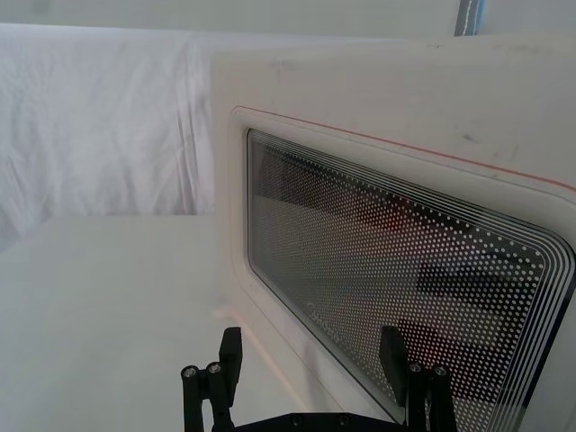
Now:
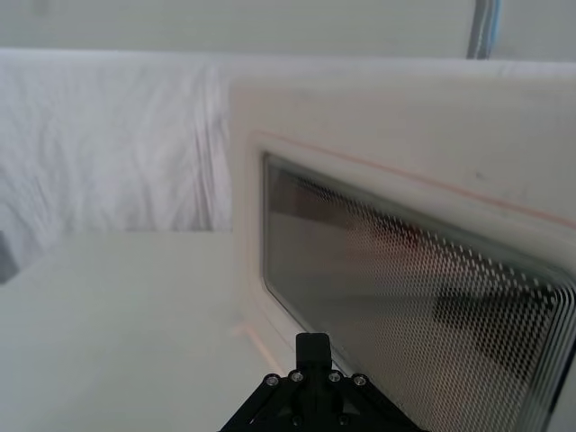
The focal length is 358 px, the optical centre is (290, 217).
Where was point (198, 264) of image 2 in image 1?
[181, 247]
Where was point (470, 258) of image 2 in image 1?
[457, 227]
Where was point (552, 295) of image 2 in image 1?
[539, 260]
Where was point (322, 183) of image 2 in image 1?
[306, 156]
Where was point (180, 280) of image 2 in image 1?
[162, 264]
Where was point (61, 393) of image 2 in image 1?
[37, 379]
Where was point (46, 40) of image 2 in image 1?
[16, 14]
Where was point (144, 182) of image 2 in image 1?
[125, 164]
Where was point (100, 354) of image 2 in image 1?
[78, 338]
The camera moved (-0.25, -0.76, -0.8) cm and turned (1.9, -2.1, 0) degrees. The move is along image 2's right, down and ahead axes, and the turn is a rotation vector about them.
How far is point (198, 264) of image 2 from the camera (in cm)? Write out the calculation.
In image 1: (181, 247)
Lens distortion: small
Without the rotation = (181, 247) rotated by (-1.9, 2.1, 0) degrees = (195, 259)
Disparity in y = 259 - 264 = -5 px, too small to triangulate
Depth by eye ~ 53.4 cm
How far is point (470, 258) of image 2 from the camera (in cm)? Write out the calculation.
In image 1: (457, 227)
Lens distortion: small
Without the rotation = (457, 227) rotated by (-1.9, 2.1, 0) degrees = (474, 239)
Disparity in y = 239 - 258 = -19 px
Pixels from centre = 239 - 217 = 22 px
Depth = (focal length * move down - pixels from centre * move ahead) / disparity = (358 * (-0.76) - 22 * (-0.8)) / (-19) = (-272.08 - (-17.6)) / (-19) = -254.48 / (-19) = 13.4 cm
